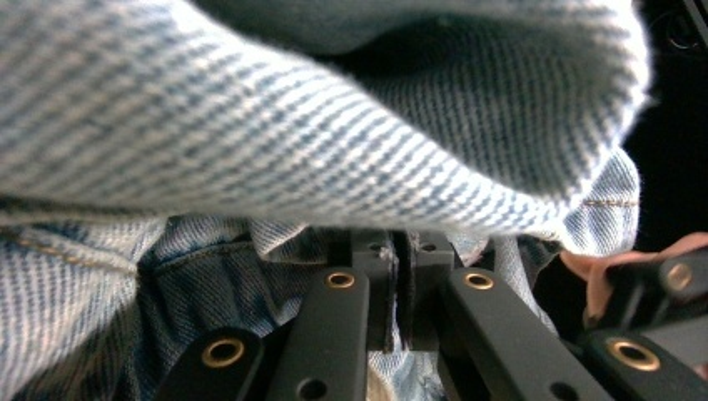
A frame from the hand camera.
Pixel x=216, y=301 lies at roughly 8.8 centimetres from the camera.
Out of pixel x=239, y=371 and pixel x=456, y=116, closest to the camera is pixel x=239, y=371.
The denim garment at x=318, y=126 is at a depth of 5.5 centimetres.
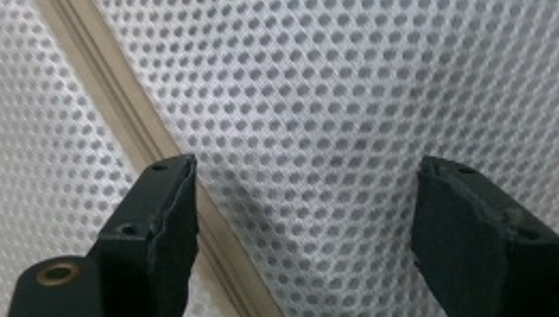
Pixel x=450, y=3 lies at roughly 9.8 centimetres from the camera.
Pixel x=215, y=95 is at a depth of 10.2 centimetres.
